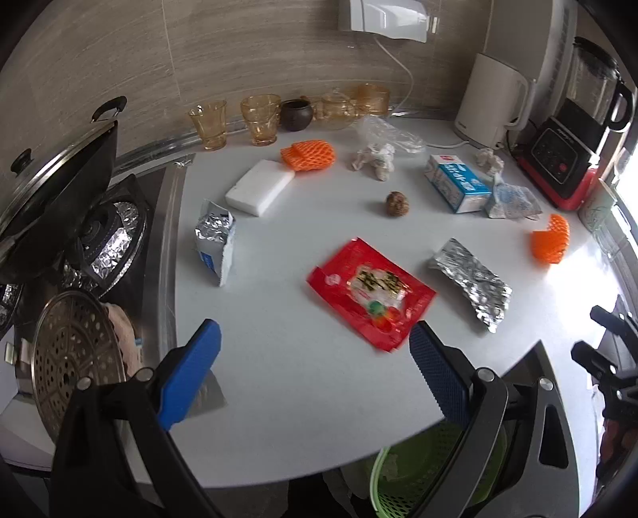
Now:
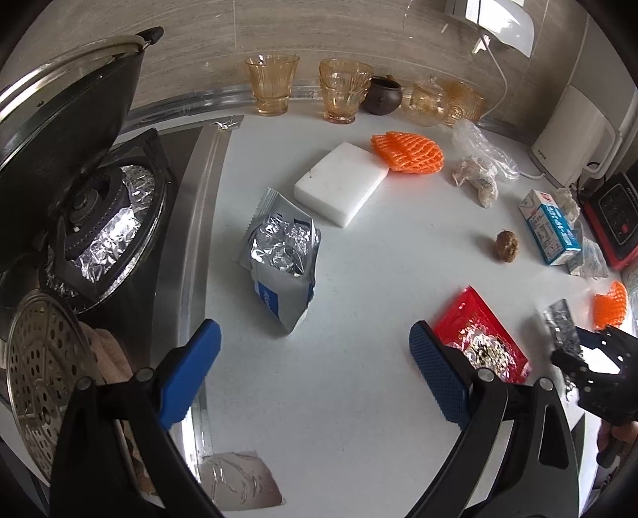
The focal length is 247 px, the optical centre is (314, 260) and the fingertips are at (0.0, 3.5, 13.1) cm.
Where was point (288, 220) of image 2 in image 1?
[217, 216]
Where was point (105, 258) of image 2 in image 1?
[110, 263]
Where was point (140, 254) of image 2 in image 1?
[133, 256]
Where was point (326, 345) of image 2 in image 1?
[247, 287]
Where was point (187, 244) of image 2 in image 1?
[161, 252]
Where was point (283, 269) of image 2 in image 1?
[212, 241]
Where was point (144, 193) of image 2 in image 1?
[131, 219]
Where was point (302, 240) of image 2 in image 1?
[226, 226]
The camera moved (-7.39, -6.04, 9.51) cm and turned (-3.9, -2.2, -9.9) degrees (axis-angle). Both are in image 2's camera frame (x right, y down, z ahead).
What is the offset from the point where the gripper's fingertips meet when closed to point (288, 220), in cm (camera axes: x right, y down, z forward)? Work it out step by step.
Match in image 1: (217, 216)
Lens distortion: too large to triangulate
Depth ≈ 17.1 cm
Right of the camera = (x - centre x) × depth / focal length = (288 - 314) × 17.1 / 247 = -1.8 cm
Down from the camera = (y - centre y) × depth / focal length = (220 - 260) × 17.1 / 247 = -2.8 cm
Offset = (right, down, depth) - fingertips = (-1.8, -2.8, 17.1) - (0.0, 3.5, 13.1) = (-1.8, -6.3, 4.0) cm
Is that point where the fingertips would close? no
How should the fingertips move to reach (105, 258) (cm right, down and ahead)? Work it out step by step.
Match in image 1: (110, 263)
Lens distortion: too large to triangulate
Depth ≈ 16.8 cm
Right of the camera ≈ -19.6 cm
Down from the camera ≈ -0.2 cm
Offset = (right, down, depth) - fingertips = (-19.6, -0.2, 16.8) - (0.0, 3.5, 13.1) = (-19.6, -3.7, 3.7) cm
Is that point where the fingertips would close? no
